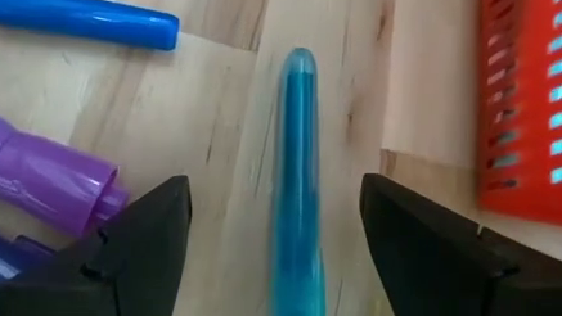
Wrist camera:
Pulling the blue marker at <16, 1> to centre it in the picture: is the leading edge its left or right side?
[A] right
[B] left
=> A
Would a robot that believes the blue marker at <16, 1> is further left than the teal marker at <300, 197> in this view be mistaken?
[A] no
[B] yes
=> A
